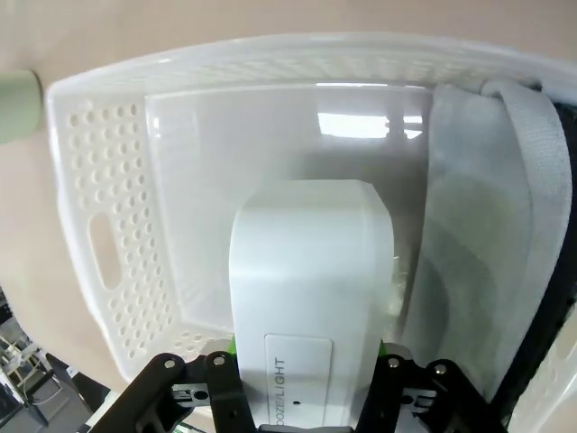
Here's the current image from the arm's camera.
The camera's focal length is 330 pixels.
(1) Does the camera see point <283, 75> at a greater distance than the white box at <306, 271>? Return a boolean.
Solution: true
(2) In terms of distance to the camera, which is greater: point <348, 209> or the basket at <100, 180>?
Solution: basket at <100, 180>
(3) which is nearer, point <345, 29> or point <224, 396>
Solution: point <224, 396>
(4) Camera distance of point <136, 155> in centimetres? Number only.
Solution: 19.6
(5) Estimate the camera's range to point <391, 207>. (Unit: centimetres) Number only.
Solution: 16.8
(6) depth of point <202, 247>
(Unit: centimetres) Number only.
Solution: 22.8
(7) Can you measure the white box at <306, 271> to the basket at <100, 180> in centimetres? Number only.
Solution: 15.1
